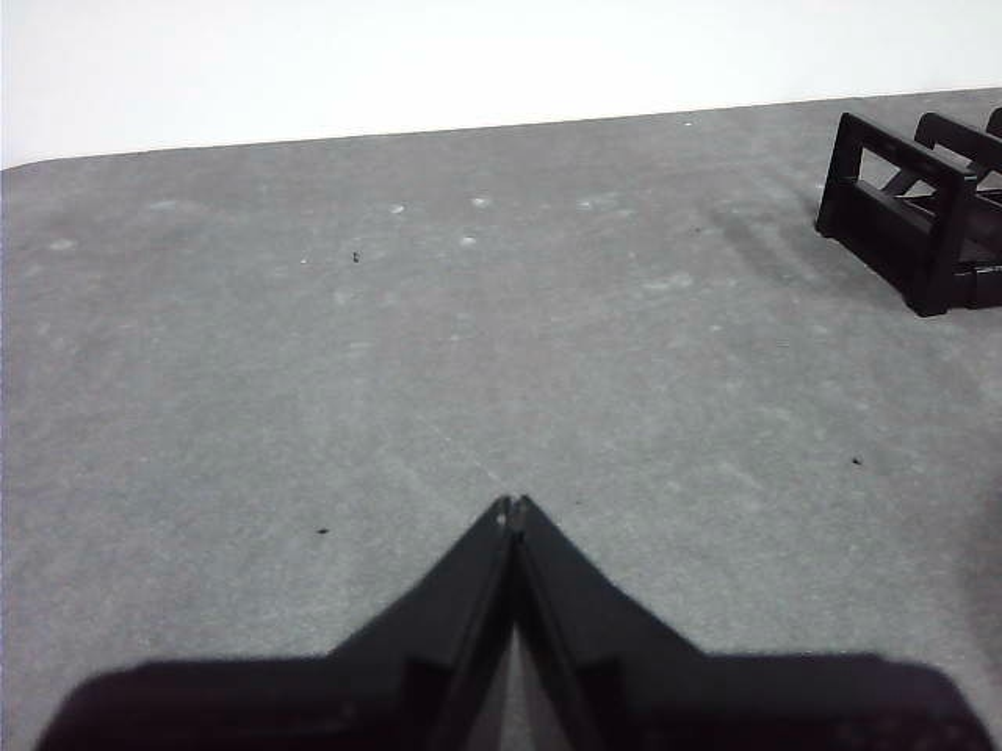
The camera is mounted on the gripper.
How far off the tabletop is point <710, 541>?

Its height is 0 mm.

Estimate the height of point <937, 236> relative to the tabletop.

It's 42 mm up.

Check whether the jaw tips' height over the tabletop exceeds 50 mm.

Yes.

